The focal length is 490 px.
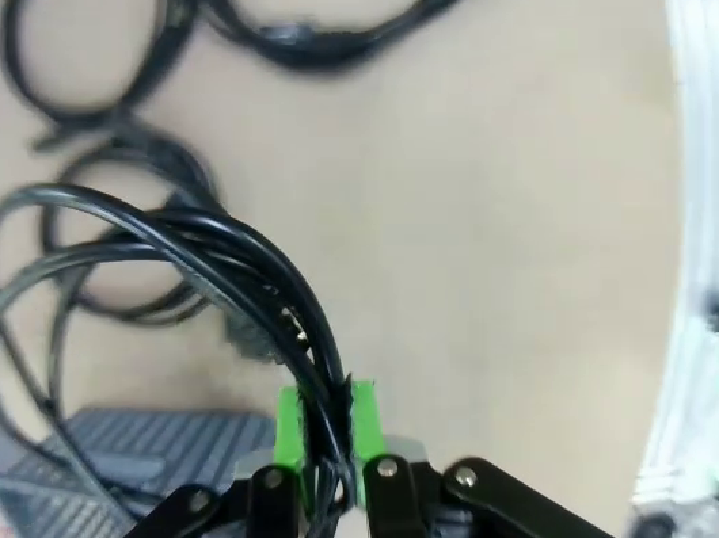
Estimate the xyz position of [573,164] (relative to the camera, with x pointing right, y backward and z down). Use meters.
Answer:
(0.137, -0.291, -0.068)

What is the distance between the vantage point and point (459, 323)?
330mm

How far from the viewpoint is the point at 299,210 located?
0.316 meters

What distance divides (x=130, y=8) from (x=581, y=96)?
0.301 m

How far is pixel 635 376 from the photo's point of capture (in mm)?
332

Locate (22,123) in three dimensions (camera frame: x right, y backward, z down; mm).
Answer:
(-260, -309, -117)

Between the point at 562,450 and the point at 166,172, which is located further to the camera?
the point at 562,450

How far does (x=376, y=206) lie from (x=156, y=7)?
0.661 feet

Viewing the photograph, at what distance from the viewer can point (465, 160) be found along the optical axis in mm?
297

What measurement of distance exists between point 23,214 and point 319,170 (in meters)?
0.248

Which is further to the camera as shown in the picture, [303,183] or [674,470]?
[674,470]

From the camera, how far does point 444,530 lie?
3.78 inches

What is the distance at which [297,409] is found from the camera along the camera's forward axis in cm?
13.0

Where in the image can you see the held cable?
(265,282)

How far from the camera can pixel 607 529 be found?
1.257ft

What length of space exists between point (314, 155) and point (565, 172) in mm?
160

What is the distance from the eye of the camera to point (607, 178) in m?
0.291

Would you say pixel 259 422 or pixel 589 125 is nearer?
pixel 589 125
